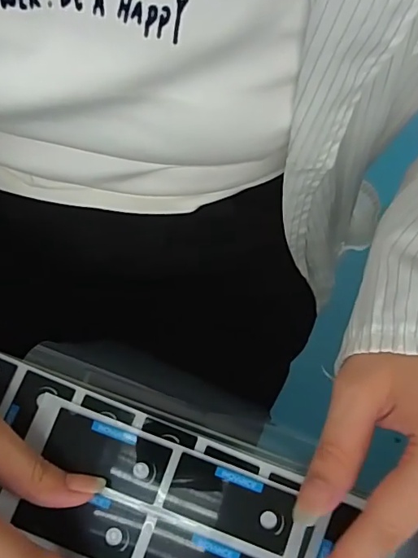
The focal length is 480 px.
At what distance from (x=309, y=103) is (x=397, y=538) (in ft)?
0.641

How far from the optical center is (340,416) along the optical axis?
205mm

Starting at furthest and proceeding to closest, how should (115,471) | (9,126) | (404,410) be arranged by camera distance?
(9,126) → (115,471) → (404,410)

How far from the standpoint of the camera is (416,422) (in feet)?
0.614

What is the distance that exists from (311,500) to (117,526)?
91 millimetres

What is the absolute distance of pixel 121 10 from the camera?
0.218m

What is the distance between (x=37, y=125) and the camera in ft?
0.888

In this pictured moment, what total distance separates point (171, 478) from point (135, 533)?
0.030 m

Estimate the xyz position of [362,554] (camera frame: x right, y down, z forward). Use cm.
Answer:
(6.1, 11.0, 17.9)

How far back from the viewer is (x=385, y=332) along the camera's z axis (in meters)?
0.212

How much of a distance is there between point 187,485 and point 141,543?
0.111ft

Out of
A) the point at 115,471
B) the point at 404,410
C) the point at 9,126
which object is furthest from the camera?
the point at 9,126

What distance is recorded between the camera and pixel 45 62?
235 mm

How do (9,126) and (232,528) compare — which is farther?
(9,126)

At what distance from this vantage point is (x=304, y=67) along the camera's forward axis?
0.747 feet

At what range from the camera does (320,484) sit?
0.643ft

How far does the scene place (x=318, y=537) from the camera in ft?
0.686

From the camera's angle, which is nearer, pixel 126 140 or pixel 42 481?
pixel 42 481

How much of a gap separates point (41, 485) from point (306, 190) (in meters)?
0.228

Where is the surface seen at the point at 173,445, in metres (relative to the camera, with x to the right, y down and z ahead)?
(-0.017, 0.082, 0.224)

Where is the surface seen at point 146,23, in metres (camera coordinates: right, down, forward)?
(-0.026, -0.103, 0.216)

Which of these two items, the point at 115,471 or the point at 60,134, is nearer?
the point at 115,471

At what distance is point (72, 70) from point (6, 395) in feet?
0.520
